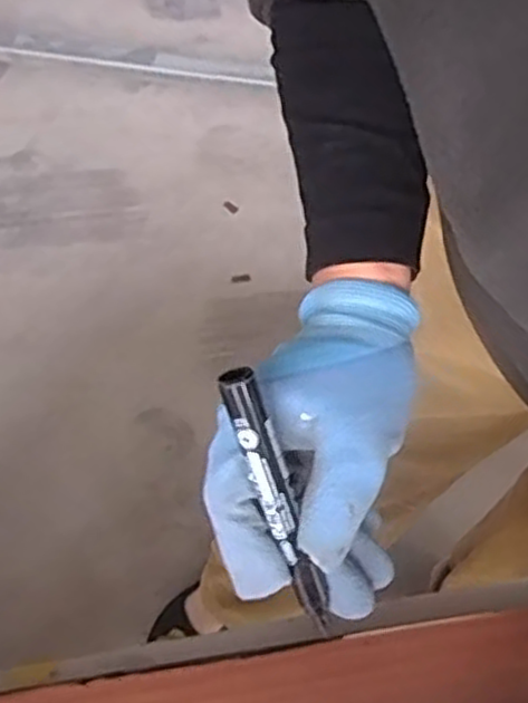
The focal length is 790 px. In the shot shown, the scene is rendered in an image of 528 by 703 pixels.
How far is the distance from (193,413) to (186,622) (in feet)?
1.220

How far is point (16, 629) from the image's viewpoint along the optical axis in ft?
3.694

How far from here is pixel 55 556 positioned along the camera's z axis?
1202mm

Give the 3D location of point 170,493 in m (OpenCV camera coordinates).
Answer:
(-0.144, 0.225, 1.255)

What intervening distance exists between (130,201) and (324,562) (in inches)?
57.08

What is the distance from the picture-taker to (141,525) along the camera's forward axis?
4.028 feet

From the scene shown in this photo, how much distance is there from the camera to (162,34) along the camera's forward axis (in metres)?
2.052

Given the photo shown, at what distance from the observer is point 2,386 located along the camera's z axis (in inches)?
55.35

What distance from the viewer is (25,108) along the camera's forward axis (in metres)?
1.812

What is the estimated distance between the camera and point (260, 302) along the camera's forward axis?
4.912 ft

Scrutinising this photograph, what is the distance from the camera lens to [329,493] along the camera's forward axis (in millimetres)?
314

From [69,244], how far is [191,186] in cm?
27.4

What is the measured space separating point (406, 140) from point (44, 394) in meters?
1.141

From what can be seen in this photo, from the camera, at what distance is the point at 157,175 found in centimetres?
171.9

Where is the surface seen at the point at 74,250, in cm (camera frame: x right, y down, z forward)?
(-35.4, -18.5, 160.5)

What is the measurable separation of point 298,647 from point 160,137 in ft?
5.054

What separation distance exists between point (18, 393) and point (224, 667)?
112.6 cm

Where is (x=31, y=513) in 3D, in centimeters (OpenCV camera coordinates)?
(-35.0, 25.2, 125.0)
